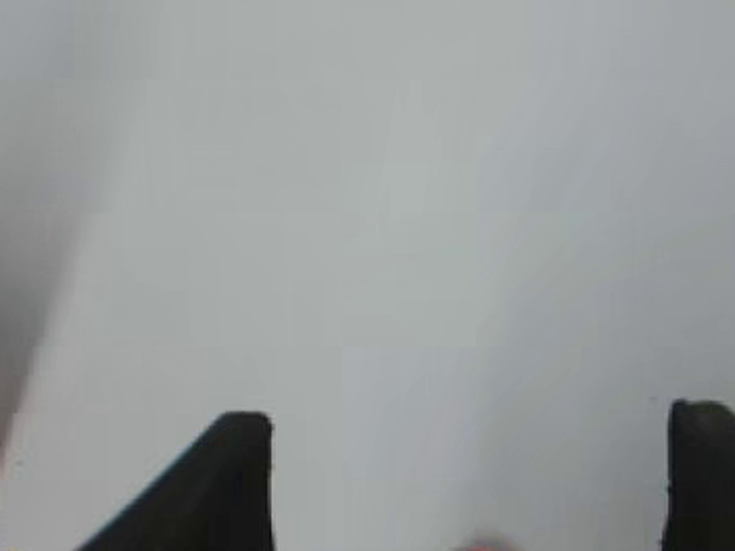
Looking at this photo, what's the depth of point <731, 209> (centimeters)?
33.7 cm
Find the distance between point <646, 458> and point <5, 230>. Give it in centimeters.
23.4 cm
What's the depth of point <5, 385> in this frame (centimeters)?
35.3 cm
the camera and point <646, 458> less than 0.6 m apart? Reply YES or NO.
YES
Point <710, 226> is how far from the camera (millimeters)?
336 mm
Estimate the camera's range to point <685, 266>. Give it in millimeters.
332 mm
